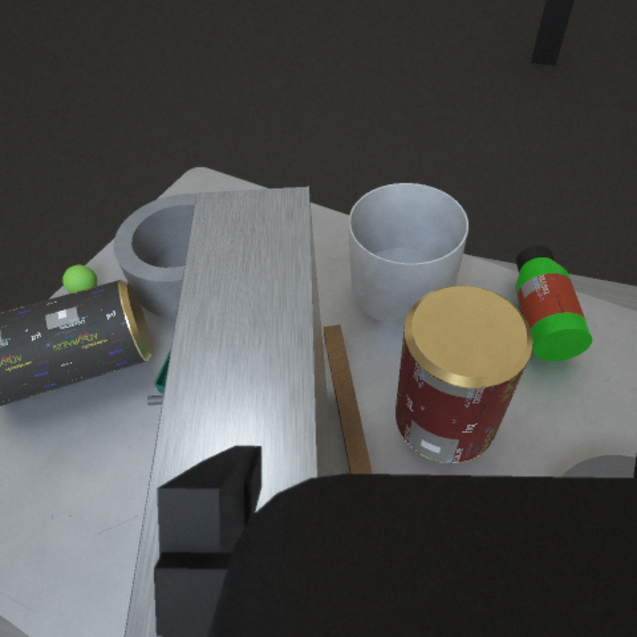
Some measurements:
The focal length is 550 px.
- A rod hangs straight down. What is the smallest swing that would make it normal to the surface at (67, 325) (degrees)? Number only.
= 25
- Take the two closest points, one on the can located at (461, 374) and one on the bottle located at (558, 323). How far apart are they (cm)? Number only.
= 4.8
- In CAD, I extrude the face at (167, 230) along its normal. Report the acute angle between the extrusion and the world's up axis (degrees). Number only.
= 90
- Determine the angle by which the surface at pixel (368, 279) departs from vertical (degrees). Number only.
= 1
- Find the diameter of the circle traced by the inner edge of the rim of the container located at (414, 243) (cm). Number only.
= 8.9
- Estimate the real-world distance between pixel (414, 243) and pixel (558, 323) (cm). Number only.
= 15.3
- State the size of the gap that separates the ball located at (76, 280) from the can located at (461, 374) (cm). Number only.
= 28.0
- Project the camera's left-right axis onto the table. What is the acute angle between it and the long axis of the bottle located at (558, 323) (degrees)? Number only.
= 90
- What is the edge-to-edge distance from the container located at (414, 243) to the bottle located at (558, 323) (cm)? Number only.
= 4.8
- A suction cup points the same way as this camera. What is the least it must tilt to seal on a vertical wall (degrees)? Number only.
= 52
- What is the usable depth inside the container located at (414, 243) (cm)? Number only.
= 7.3
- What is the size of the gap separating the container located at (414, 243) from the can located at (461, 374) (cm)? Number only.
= 4.9
